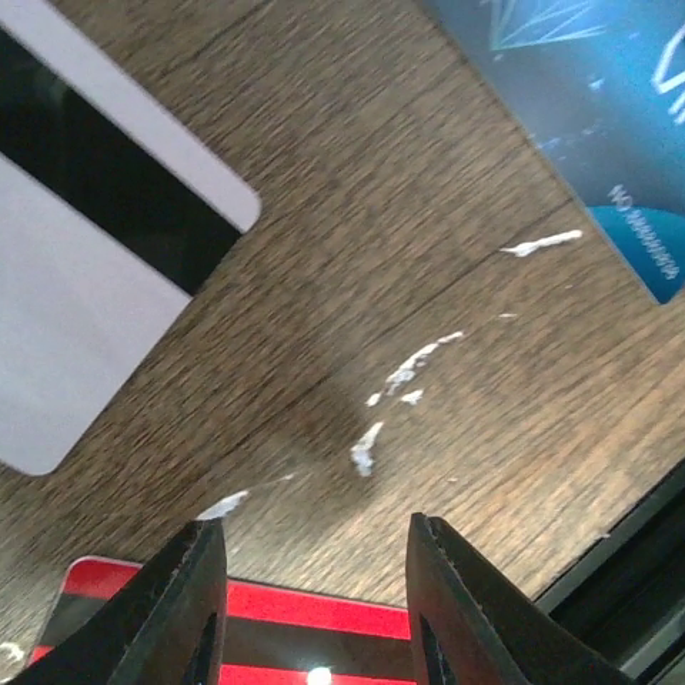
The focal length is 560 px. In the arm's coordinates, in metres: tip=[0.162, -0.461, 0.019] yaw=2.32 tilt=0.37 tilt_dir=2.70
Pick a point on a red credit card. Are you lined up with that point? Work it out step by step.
Red credit card: at (287, 635)
Where the gripper would land: (299, 519)
Error right in the picture ~ -0.003 m
Error up in the picture ~ -0.026 m
Picture right, in the arm's axes = (cos(yaw), sin(yaw)) = (cos(2.32), sin(2.32)) = (-0.681, 0.732)
Picture up, in the arm's axes = (-sin(yaw), cos(yaw)) = (-0.732, -0.681)
Move = error right * picture right + error up * picture up = -0.003 * (-0.681, 0.732) + (-0.026) * (-0.732, -0.681) = (0.021, 0.016) m
New position = tip + move = (0.162, -0.461) + (0.021, 0.016) = (0.183, -0.445) m
Distance to move = sqrt(0.021**2 + 0.016**2) = 0.026 m
Lined up (within 0.02 m)? 0.026 >= 0.02, so no
